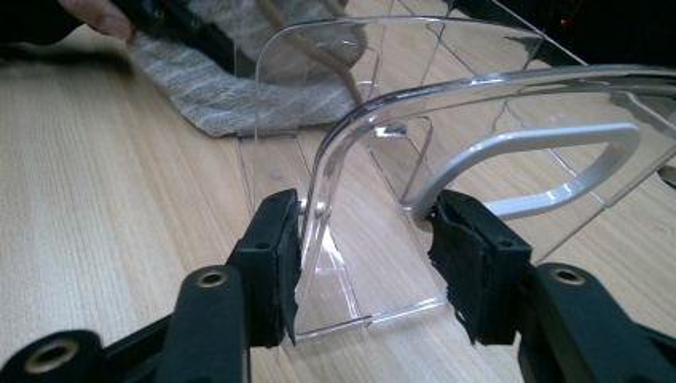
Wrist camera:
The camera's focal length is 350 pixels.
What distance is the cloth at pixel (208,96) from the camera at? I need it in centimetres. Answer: I'd estimate 25.8 cm.
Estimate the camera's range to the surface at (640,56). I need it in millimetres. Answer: Approximately 1400 mm.
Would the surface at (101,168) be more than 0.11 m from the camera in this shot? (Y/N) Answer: Y
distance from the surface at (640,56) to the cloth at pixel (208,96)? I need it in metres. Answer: Looks like 1.814 m.
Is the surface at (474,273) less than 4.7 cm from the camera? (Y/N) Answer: N
